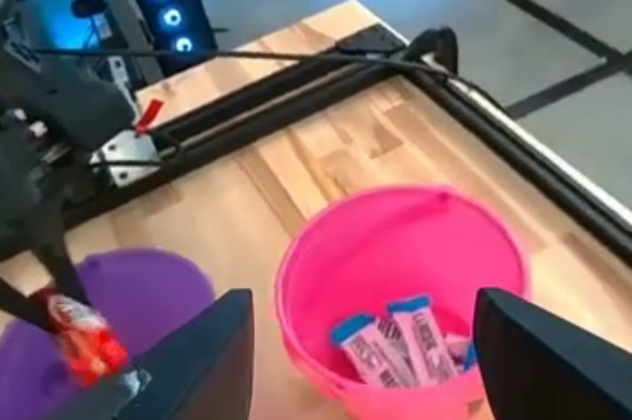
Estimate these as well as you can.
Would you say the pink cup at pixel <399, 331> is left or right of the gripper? right
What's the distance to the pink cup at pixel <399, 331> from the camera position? 16.6 inches
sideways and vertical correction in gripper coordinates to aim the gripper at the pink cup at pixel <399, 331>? right 1.7 inches / down 6.6 inches
